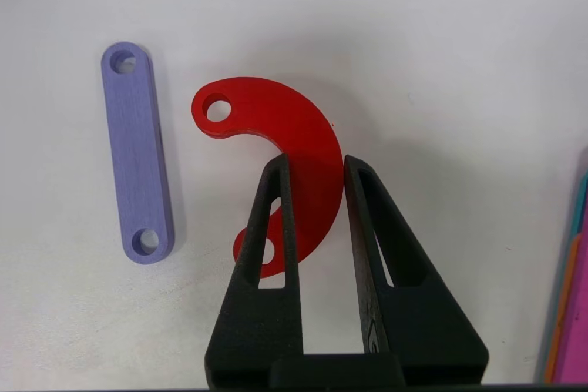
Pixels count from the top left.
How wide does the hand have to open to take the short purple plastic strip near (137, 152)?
about 2.0 cm
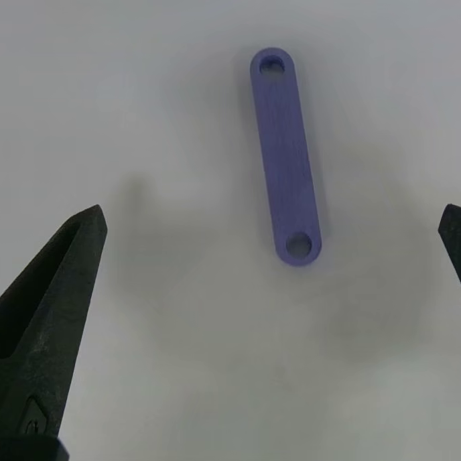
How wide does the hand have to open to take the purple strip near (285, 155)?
about 1.8 cm
